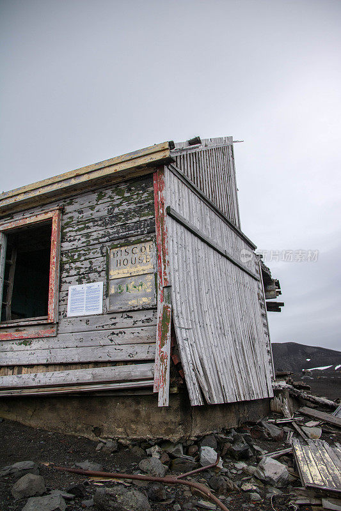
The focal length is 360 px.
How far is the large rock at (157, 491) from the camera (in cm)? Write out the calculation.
Edges: (147, 492), (166, 492)
Actual size ≈ 19.2 cm
Apparent size = 166 − 147 = 19 px
Depth = focal length × actual size / apparent size = 360 × 19.2 / 19 = 363.8 cm
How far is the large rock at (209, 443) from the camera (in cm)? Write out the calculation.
Edges: (199, 442), (217, 442)
Actual size ≈ 24.7 cm
Apparent size = 217 − 199 = 18 px
Depth = focal length × actual size / apparent size = 360 × 24.7 / 18 = 494.0 cm
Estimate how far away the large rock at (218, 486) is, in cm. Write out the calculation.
Edges: (208, 485), (226, 485)
Actual size ≈ 20.9 cm
Apparent size = 226 − 208 = 18 px
Depth = focal length × actual size / apparent size = 360 × 20.9 / 18 = 418.0 cm
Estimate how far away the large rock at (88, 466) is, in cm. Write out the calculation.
Edges: (74, 463), (102, 466)
Actual size ≈ 34.4 cm
Apparent size = √((102 − 74)² + (466 − 463)²) = 28 px
Depth = focal length × actual size / apparent size = 360 × 34.4 / 28 = 442.3 cm
